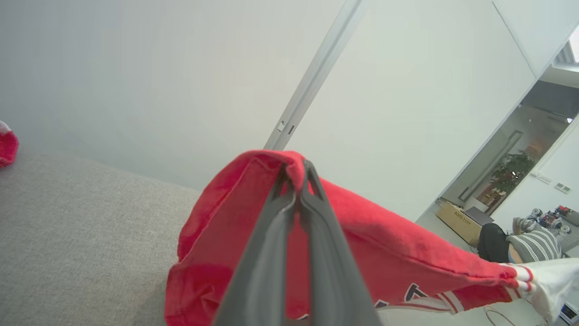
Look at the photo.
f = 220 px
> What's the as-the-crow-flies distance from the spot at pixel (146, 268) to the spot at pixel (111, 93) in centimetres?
47.6
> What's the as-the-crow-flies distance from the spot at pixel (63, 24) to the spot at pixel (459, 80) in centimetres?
106.7
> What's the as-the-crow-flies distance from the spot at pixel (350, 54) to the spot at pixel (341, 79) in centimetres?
6.7
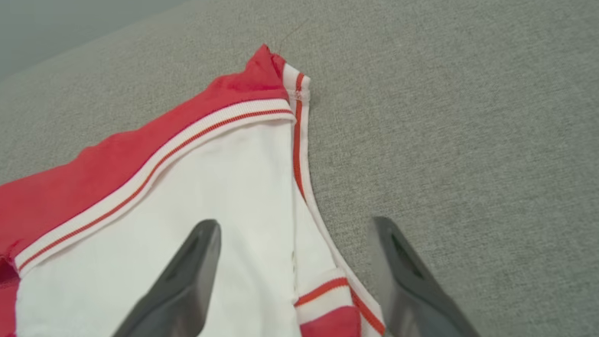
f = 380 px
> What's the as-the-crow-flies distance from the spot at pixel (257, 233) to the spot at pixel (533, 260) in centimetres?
11.5
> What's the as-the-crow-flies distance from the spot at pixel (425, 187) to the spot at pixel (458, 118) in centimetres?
4.4
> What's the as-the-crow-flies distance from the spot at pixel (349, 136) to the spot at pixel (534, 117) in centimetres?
8.7
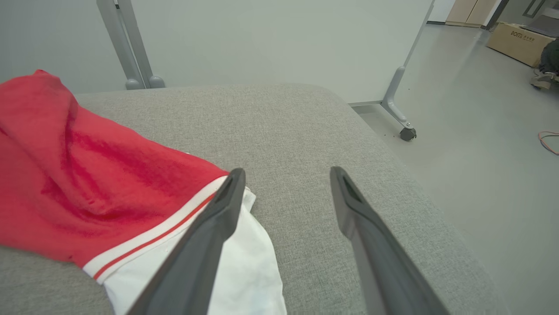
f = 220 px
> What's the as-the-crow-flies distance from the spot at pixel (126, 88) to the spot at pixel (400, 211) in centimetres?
73.7
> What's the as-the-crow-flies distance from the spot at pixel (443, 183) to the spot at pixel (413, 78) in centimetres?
103.3
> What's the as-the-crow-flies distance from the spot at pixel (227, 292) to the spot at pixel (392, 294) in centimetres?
13.8
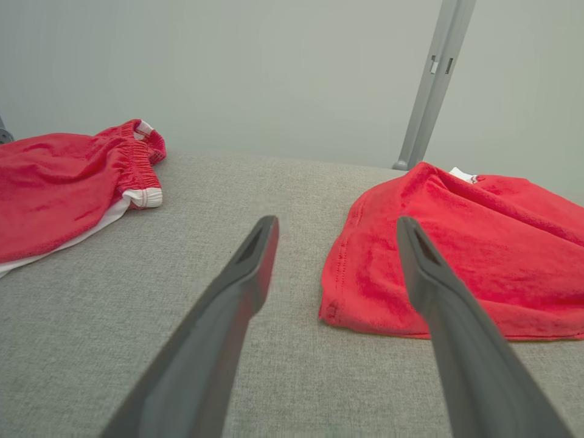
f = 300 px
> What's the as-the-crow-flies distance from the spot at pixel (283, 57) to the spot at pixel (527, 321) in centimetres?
60.5
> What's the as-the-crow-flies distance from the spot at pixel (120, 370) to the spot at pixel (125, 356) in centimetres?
0.8
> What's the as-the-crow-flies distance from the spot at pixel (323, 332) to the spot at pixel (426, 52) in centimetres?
64.4
